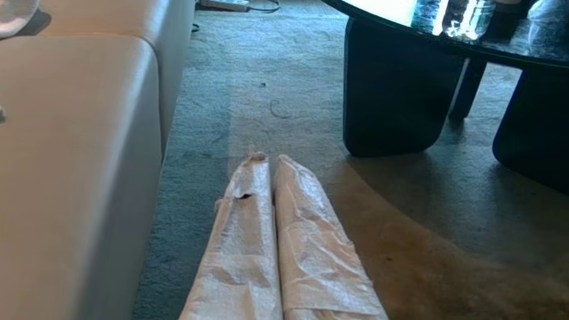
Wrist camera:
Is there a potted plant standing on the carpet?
No, there is no potted plant on the carpet.

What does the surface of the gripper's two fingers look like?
Wrinkled, with a torn covering

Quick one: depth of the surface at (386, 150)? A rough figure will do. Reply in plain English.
It's about 128 cm away.

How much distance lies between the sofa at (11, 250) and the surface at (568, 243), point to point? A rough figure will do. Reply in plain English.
The distance is about 106 cm.

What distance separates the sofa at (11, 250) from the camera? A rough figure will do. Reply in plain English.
Roughly 38 cm from the viewpoint.

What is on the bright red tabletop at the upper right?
The tabletop is dark, not red, with bright reflections on it.

